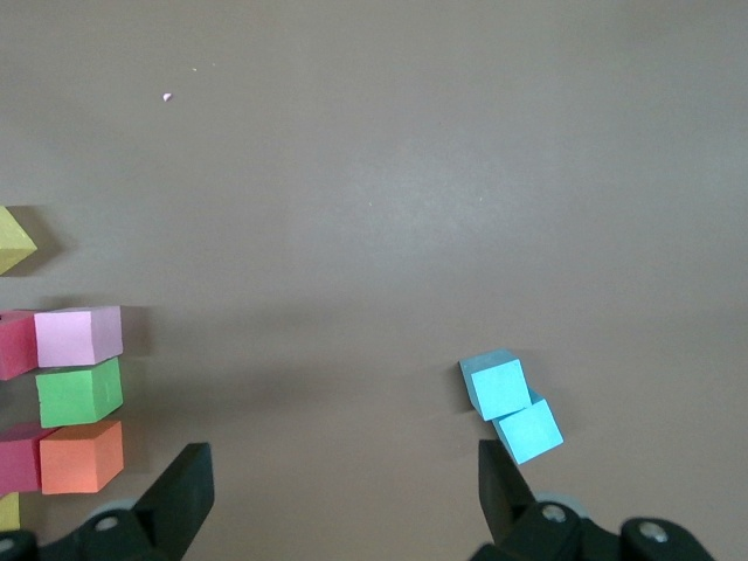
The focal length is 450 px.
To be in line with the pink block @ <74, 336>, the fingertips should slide 31.3 centimeters to the left.
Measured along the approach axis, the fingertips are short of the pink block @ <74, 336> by 32.1 centimeters.
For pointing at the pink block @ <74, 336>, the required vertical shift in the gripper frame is down.
